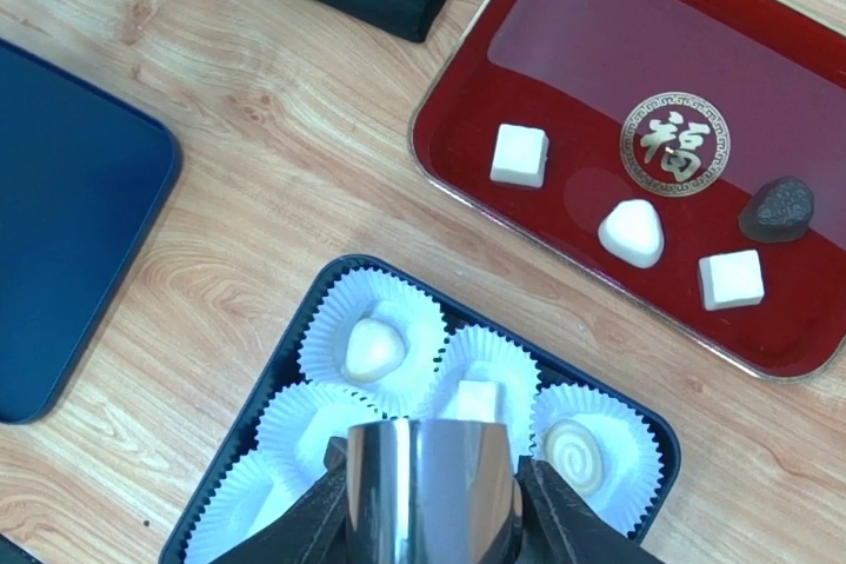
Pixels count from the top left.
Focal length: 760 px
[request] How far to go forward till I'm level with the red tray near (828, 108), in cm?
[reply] 27.0
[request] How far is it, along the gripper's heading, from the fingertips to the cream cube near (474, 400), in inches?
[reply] 6.0
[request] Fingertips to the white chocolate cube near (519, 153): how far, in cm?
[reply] 27.2
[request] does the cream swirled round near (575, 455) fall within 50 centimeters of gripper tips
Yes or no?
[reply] yes
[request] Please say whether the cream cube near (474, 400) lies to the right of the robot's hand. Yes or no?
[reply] yes
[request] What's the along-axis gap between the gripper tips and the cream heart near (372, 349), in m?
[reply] 0.176
